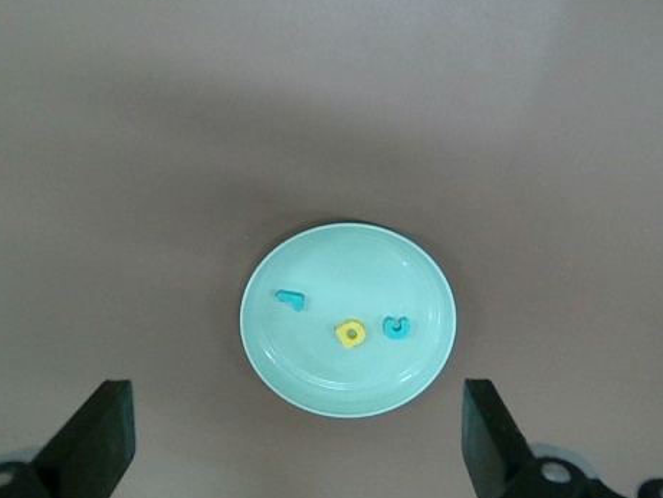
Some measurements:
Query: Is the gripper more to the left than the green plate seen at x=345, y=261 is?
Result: Yes.
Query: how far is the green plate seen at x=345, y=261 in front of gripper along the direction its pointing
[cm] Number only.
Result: 35.0
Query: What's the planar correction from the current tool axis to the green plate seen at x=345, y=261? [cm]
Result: 2.0 to the right, 4.3 down
